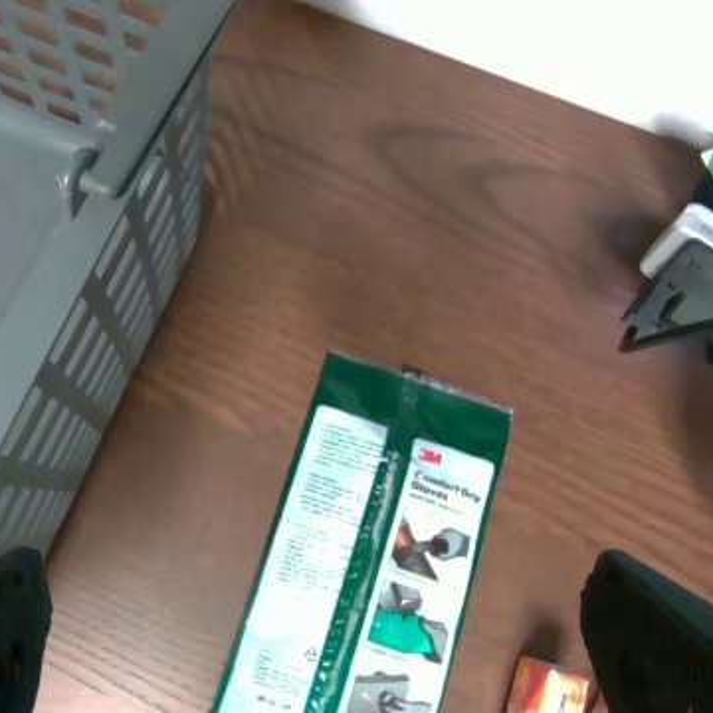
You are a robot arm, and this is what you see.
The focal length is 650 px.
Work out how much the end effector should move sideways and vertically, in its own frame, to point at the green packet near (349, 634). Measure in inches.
Move the gripper 0.9 inches to the right and 10.3 inches down.
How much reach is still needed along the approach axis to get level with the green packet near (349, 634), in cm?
Roughly 21.4 centimeters ahead of the tips.
